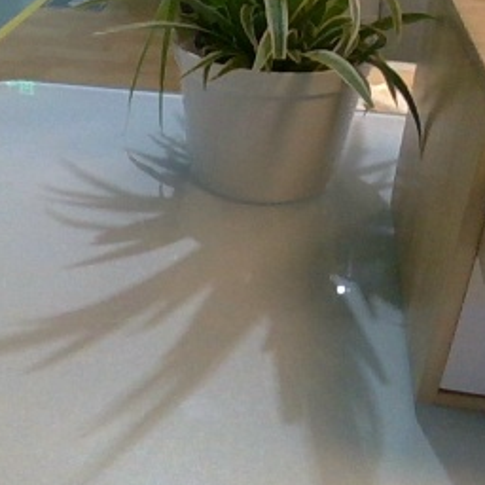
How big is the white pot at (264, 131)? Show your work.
Actual size ≈ 13.8 cm
Edge pixels: (187, 121), (342, 145)
Apparent size = √((342 - 187)² + (145 - 121)²) = 157 px
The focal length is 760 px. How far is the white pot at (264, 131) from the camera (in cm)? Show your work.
Depth = focal length × actual size / apparent size = 760 × 13.8 / 157 = 66.8 cm
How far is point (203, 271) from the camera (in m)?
0.597
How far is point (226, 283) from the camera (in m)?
0.585
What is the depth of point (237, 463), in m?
0.431
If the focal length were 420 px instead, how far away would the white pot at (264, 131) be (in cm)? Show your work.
Depth = focal length × actual size / apparent size = 420 × 13.8 / 157 = 36.9 cm
